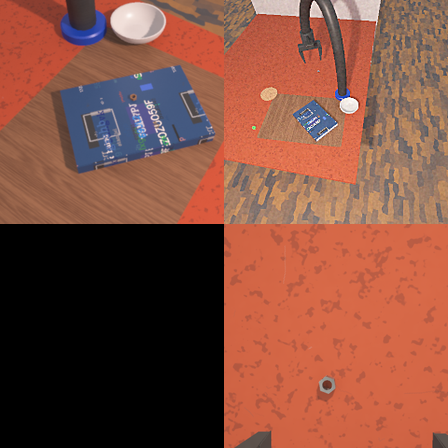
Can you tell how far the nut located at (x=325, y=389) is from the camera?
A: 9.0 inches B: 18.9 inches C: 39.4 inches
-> A
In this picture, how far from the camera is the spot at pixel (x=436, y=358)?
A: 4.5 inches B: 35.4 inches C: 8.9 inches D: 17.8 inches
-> C
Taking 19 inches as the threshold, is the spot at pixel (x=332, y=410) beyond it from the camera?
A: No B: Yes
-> A
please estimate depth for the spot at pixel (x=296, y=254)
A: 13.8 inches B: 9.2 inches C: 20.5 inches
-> B
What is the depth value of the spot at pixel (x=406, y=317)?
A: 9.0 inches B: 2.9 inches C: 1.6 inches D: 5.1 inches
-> A
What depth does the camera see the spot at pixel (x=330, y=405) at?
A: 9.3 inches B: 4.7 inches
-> A
